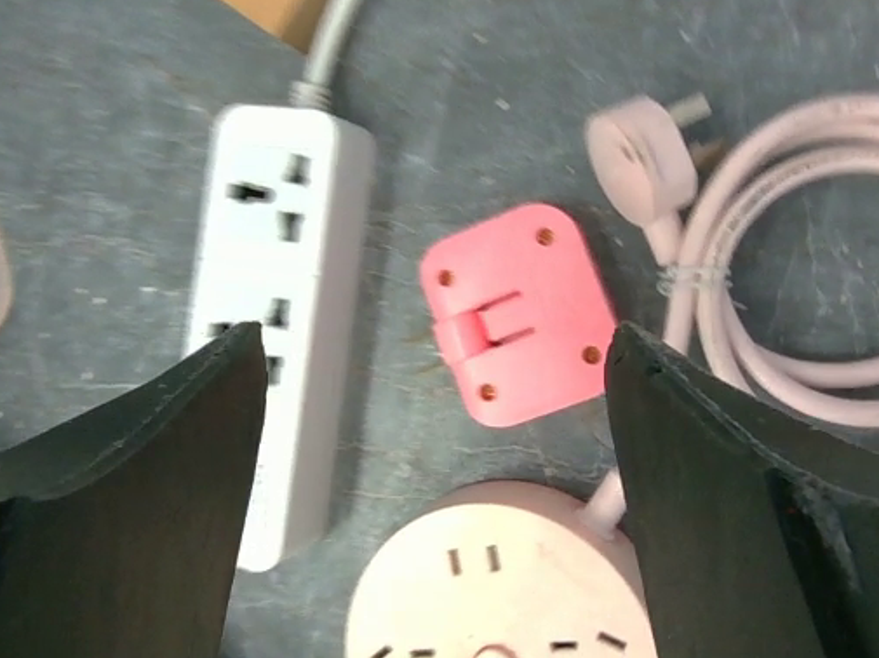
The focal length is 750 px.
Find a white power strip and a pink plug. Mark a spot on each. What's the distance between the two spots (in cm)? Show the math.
White power strip: at (274, 303), depth ≈ 25.8 cm
Pink plug: at (516, 314), depth ≈ 24.2 cm
Offset across the image ≈ 8.1 cm
Depth offset = 25.8 - 24.2 = 1.6 cm
Straight-line distance = √(offset across the image² + depth offset²) = √(8.1² + 1.6²) = 8.3 cm
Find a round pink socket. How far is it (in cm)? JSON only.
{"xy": [500, 589], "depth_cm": 22.6}
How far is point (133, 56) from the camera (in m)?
0.323
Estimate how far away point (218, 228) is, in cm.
26.6
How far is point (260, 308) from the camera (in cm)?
25.8
